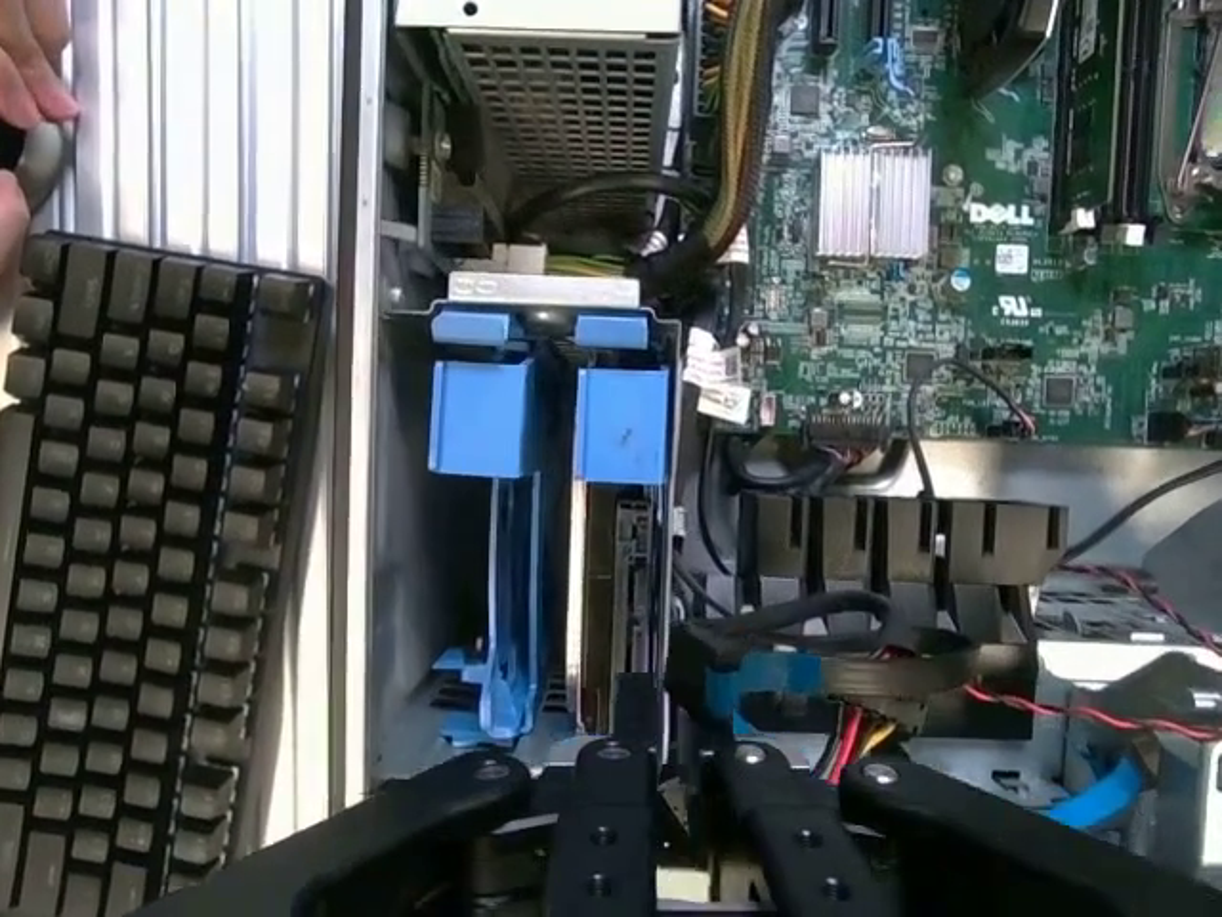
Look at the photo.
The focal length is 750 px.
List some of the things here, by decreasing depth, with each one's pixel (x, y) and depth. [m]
- green circuit board: [1098, 342], 0.308 m
- black keyboard: [155, 444], 0.305 m
- silver heat sink: [873, 203], 0.299 m

